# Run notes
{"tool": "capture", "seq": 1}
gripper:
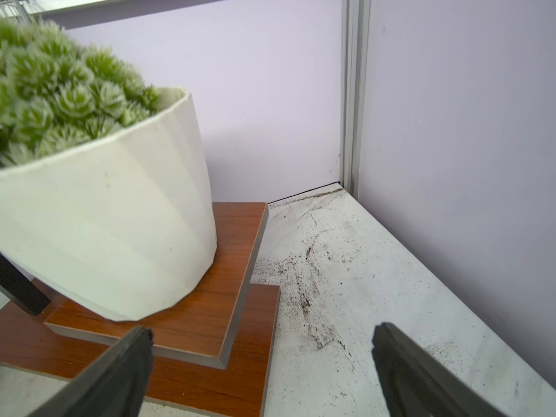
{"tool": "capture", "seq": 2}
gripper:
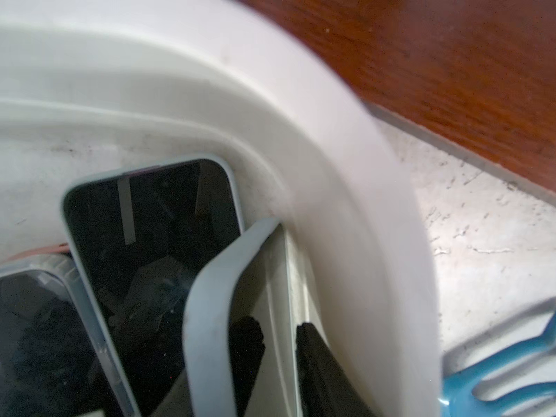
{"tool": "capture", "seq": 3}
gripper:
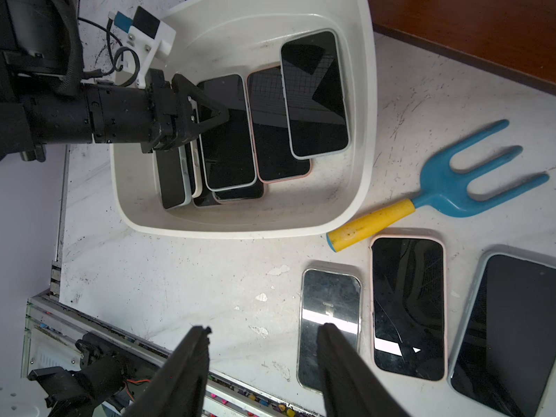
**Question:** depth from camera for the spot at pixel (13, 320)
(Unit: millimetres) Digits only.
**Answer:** 487

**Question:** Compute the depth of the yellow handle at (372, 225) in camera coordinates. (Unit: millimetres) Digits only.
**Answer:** 286

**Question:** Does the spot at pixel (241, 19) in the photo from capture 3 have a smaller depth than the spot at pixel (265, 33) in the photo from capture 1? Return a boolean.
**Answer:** True

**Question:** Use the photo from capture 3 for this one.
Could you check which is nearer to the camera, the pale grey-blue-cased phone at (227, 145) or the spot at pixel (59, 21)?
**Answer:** spot at pixel (59, 21)

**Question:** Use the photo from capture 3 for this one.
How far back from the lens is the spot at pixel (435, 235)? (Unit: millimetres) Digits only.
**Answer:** 282

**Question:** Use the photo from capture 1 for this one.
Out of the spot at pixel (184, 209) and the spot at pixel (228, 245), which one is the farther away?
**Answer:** spot at pixel (228, 245)

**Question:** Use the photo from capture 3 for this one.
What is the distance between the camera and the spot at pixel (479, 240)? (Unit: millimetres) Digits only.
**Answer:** 270

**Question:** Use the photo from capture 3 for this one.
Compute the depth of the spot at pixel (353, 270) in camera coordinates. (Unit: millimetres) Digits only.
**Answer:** 305

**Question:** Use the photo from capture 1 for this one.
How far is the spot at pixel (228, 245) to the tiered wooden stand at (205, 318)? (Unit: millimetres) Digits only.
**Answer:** 66

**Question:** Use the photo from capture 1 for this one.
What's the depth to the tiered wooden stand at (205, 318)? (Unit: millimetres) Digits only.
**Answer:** 163

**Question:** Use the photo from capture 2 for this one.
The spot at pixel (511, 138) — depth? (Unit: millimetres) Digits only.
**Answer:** 105

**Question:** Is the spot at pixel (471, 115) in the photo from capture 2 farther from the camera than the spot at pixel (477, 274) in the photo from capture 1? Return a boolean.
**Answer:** False

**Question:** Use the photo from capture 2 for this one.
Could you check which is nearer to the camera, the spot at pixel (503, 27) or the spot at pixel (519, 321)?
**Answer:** spot at pixel (503, 27)

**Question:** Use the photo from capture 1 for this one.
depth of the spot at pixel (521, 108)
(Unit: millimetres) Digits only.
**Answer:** 220

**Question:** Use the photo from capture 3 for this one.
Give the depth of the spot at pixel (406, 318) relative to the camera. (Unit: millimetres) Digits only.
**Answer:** 280

